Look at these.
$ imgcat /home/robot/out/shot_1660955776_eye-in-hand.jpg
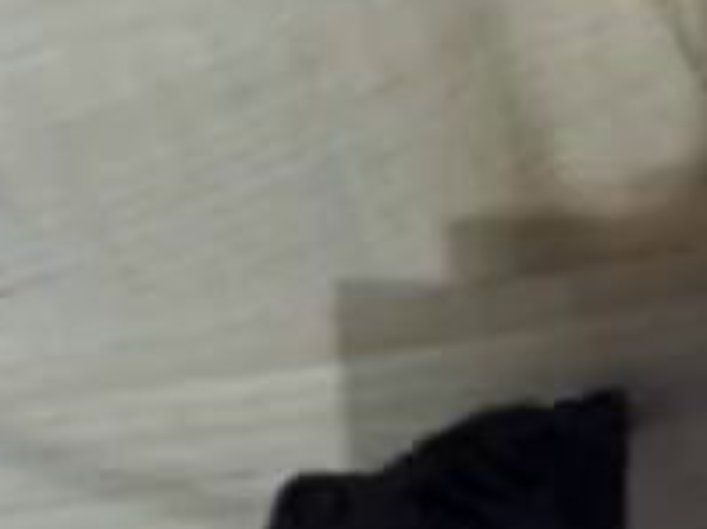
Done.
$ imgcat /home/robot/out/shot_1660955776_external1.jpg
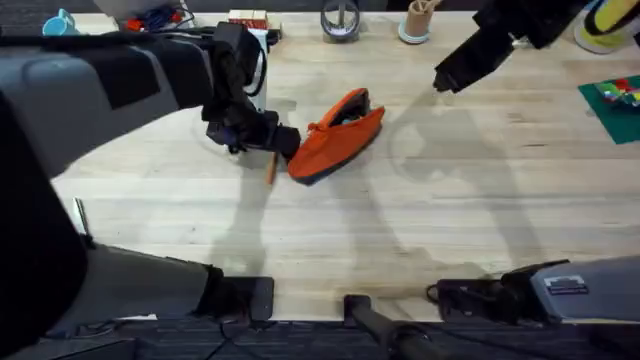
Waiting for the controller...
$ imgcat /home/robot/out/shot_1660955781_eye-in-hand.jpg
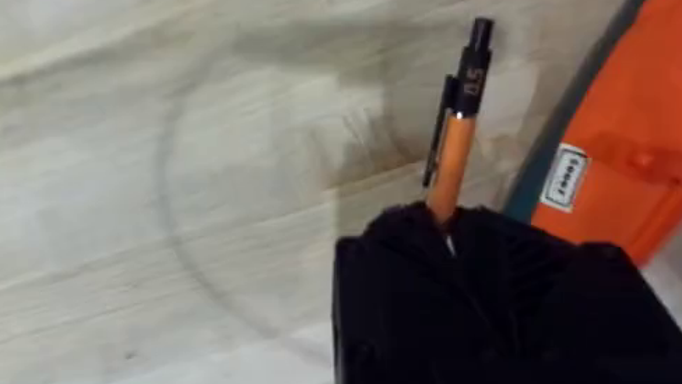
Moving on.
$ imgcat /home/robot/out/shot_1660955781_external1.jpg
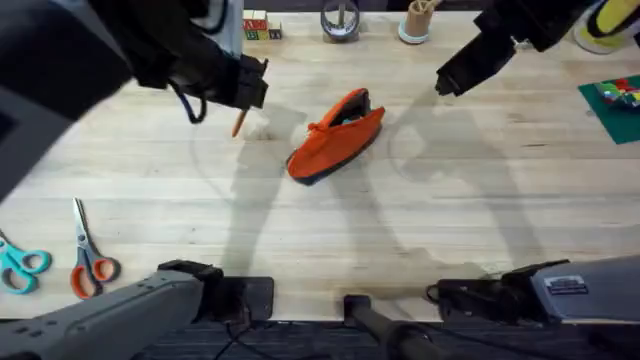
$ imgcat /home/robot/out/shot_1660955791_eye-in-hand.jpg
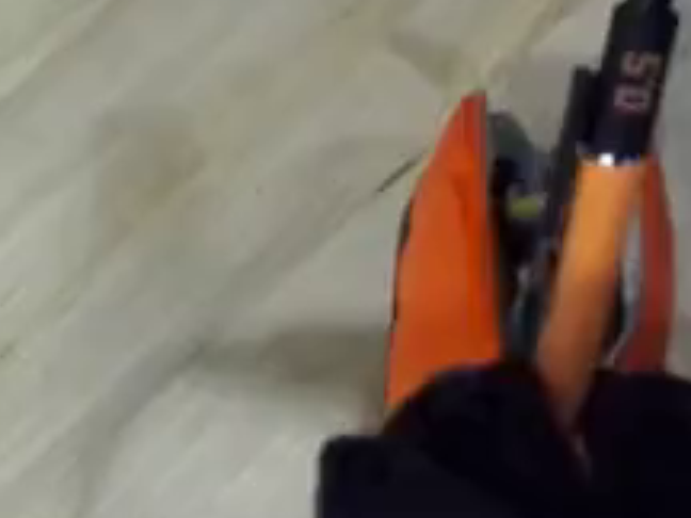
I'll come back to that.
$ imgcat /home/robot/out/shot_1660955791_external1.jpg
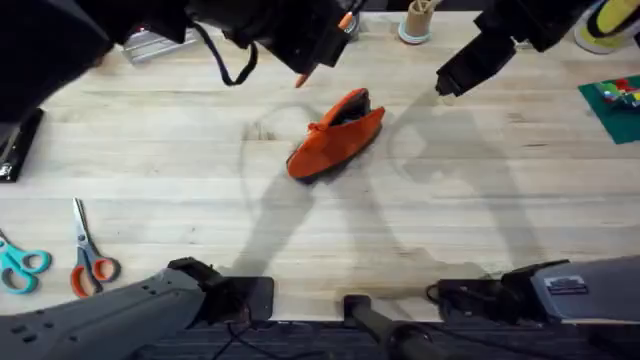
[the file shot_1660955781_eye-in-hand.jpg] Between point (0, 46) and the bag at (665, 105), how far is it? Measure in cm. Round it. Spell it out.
forty centimetres

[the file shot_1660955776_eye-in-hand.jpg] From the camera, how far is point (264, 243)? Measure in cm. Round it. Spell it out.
twenty centimetres

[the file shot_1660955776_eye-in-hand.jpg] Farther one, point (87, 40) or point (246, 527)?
point (246, 527)

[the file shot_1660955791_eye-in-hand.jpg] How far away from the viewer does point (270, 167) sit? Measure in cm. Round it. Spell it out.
forty-eight centimetres

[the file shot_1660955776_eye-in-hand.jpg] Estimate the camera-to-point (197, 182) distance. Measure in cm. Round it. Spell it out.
nineteen centimetres

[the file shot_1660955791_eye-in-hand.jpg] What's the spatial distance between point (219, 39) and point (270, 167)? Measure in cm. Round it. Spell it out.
six centimetres

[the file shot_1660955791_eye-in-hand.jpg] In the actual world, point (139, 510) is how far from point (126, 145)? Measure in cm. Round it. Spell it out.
fifteen centimetres

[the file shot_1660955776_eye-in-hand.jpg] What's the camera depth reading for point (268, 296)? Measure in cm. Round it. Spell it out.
twenty centimetres

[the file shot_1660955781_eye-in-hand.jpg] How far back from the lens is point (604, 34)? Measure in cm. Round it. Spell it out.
thirty-three centimetres

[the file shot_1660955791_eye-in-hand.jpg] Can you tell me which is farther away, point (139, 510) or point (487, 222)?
point (139, 510)

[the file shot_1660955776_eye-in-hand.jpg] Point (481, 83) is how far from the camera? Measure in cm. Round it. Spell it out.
eighteen centimetres

